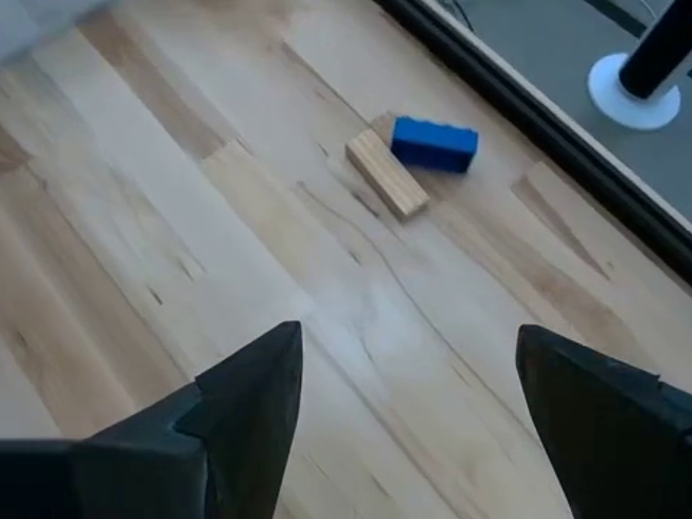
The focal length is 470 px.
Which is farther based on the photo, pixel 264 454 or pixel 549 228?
pixel 549 228

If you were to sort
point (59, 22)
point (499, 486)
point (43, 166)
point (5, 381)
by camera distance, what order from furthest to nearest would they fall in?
point (59, 22) → point (43, 166) → point (5, 381) → point (499, 486)

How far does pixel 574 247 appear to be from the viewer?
35.1 cm

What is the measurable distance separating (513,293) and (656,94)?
1412 millimetres

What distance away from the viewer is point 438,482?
0.293 metres

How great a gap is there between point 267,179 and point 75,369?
0.187 meters

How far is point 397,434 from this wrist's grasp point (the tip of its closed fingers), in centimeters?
21.7

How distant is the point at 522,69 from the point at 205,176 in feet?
4.645

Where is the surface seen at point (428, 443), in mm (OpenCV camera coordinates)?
(54, 120, 301)

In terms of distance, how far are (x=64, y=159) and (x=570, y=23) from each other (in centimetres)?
171.0

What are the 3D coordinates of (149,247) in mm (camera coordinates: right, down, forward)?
(-143, -9, 347)

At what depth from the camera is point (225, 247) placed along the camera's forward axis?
1.141ft

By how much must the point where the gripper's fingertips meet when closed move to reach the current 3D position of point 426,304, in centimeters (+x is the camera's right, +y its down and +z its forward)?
(4.2, 1.3, 22.6)

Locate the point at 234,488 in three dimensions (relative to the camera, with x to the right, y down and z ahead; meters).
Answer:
(-0.016, 0.033, 0.068)

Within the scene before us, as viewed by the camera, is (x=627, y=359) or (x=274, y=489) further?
(x=627, y=359)

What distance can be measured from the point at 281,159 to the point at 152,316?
6.00 inches

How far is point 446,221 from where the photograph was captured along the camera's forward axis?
358mm

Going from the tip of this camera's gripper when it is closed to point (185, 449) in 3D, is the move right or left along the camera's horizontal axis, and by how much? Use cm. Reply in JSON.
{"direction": "left", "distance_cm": 3.5}

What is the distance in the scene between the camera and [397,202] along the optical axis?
0.347 metres

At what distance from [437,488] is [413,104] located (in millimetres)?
296

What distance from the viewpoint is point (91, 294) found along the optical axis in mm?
333

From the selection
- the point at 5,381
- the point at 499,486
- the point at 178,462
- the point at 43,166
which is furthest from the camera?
the point at 43,166

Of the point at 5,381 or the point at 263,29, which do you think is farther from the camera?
the point at 263,29

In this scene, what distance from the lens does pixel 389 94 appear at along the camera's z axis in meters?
0.399

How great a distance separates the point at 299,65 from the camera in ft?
1.340

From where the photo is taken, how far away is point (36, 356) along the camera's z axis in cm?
31.8

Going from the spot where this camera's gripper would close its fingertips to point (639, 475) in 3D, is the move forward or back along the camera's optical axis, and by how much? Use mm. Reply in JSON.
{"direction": "back", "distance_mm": 45}
